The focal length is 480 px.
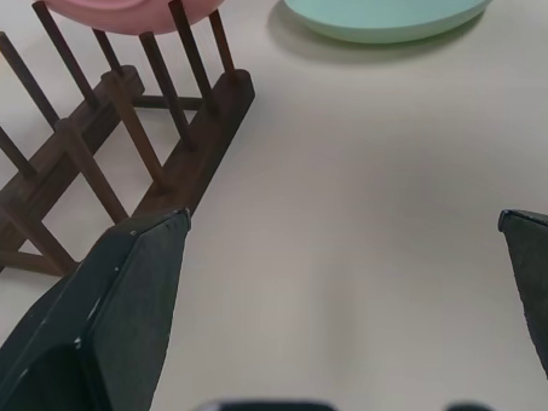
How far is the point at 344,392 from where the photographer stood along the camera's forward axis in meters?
0.194

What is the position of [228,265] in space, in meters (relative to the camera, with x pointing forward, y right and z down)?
(0.248, -0.023, 0.031)

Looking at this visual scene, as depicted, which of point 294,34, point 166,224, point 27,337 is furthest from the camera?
point 294,34

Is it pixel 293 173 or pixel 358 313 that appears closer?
pixel 358 313

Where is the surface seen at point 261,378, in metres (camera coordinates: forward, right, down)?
(0.205, -0.005, 0.073)

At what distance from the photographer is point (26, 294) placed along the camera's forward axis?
0.860 ft

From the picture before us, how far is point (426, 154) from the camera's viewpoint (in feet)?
0.901

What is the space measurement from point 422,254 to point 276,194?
90mm

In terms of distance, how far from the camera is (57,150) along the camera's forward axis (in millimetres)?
316

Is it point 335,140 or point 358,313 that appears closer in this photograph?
point 358,313

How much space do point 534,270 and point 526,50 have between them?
0.295 m

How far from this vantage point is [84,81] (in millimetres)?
329

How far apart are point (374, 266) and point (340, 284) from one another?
0.062ft

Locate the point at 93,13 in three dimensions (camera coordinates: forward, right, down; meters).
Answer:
(0.284, -0.106, -0.113)

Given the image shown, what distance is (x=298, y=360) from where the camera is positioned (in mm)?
207

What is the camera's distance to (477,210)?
24.1 cm

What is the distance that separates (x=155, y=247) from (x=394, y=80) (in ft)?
0.924

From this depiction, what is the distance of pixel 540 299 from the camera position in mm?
87

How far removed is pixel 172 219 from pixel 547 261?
2.83 inches

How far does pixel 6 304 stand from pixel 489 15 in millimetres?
384

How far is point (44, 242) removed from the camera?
0.200 meters

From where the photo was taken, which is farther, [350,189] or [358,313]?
[350,189]

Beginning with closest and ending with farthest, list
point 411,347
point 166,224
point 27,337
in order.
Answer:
point 27,337
point 166,224
point 411,347
